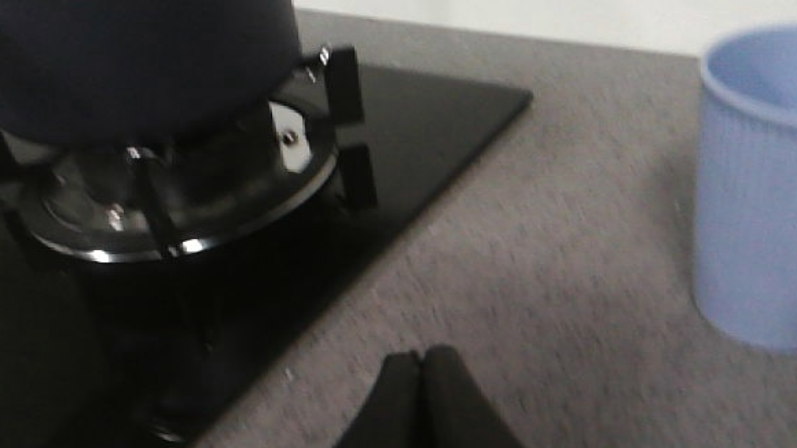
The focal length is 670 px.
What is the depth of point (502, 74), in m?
0.491
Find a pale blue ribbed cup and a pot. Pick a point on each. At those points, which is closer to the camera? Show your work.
Pale blue ribbed cup: at (777, 223), depth ~ 21.8 cm
Pot: at (139, 21), depth ~ 27.7 cm
Compare the depths: 21.8 < 27.7
Answer: pale blue ribbed cup
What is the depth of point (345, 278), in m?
0.310
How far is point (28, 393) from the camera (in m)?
0.270
